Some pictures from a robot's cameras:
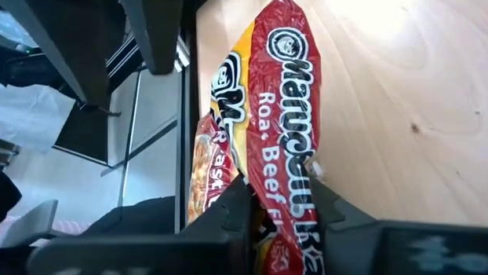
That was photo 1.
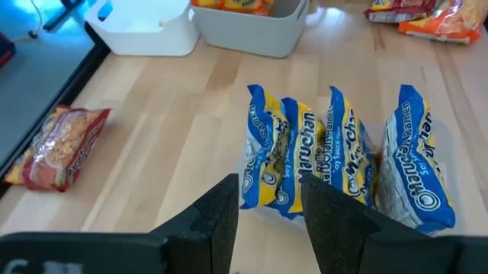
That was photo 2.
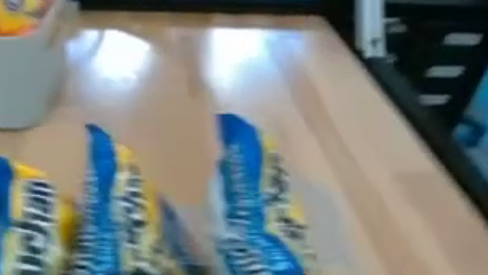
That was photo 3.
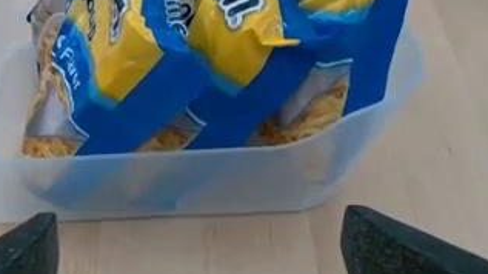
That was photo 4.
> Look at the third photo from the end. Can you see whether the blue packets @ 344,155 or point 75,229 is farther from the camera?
Point 75,229
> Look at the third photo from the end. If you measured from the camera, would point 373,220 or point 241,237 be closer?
Point 373,220
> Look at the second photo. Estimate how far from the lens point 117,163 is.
36.0 centimetres
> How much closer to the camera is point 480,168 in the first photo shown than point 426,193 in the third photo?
31.7 centimetres
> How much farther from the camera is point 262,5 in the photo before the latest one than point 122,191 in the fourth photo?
45.5 centimetres
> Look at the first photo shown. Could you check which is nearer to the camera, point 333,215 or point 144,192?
Point 333,215
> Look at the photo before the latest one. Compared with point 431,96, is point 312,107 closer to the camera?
Yes
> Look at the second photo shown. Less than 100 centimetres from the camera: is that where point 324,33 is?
Yes
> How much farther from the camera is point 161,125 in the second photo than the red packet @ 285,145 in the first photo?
31.2 centimetres
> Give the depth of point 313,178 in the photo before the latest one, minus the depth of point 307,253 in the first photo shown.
33.8 centimetres
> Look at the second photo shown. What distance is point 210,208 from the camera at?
7.2 centimetres
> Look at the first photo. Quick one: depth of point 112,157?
238.1 centimetres
